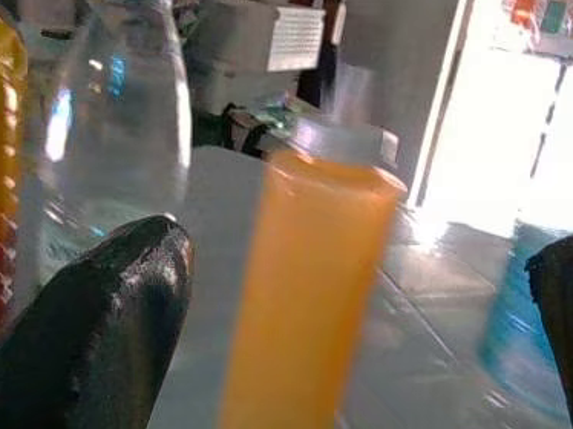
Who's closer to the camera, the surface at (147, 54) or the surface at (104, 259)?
Pretty sure it's the surface at (104, 259).
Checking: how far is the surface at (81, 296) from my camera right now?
Roughly 2.8 inches.
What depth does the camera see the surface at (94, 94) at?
Its depth is about 10.6 inches.
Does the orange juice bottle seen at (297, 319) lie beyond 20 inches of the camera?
no
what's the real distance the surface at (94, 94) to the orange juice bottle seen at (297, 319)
About 5.2 inches apart.
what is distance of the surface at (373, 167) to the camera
Around 8.8 inches.
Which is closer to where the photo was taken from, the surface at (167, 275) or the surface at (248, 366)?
The surface at (167, 275), I think.
